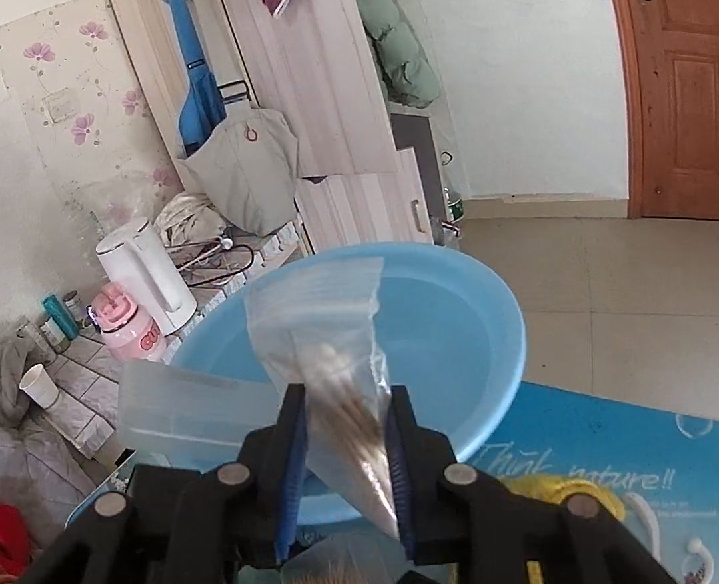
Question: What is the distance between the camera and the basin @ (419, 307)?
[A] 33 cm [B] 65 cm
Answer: [A]

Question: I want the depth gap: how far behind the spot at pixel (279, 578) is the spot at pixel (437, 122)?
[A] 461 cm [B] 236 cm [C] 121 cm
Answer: [C]

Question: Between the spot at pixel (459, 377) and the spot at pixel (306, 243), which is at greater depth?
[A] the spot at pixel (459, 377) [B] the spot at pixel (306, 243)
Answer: [B]

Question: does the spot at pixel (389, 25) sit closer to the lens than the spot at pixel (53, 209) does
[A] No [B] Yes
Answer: [A]

